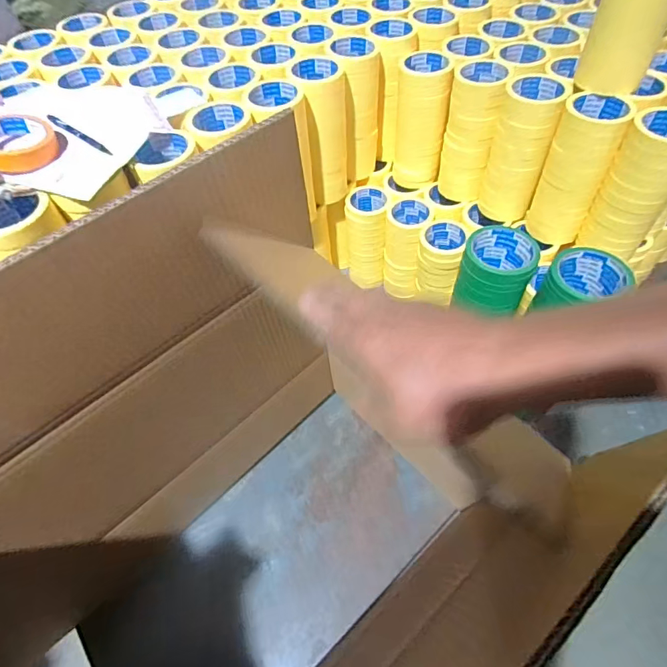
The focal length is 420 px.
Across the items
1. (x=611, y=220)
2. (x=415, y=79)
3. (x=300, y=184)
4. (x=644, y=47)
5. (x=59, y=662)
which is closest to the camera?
(x=300, y=184)

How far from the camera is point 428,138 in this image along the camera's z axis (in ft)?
2.749

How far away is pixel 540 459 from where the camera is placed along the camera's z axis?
0.377m

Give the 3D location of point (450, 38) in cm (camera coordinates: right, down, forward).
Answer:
(22.5, -56.5, 79.2)

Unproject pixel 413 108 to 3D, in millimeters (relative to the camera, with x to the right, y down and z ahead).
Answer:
(156, -437, 807)

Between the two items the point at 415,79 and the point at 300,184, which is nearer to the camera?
the point at 300,184

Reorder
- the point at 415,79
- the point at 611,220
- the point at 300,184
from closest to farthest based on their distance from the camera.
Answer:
the point at 300,184 → the point at 611,220 → the point at 415,79

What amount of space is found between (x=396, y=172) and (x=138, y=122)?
0.524 m

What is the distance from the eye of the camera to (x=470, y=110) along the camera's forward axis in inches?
28.47

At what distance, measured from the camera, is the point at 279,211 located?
1.342ft

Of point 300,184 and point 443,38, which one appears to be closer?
point 300,184

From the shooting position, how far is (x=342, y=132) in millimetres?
789

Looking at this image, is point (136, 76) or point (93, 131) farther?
point (136, 76)

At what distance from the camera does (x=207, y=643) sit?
2.283 ft

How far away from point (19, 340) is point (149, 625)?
0.609 m

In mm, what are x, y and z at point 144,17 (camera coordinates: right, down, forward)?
(-389, -653, 868)

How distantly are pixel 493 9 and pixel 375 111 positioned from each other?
0.338 m

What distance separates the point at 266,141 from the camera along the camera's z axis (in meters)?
0.349

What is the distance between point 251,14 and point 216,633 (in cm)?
114.8

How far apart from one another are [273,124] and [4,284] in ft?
0.742

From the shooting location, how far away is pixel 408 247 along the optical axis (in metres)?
0.860

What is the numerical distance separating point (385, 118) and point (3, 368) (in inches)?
31.00

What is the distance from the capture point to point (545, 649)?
0.551ft
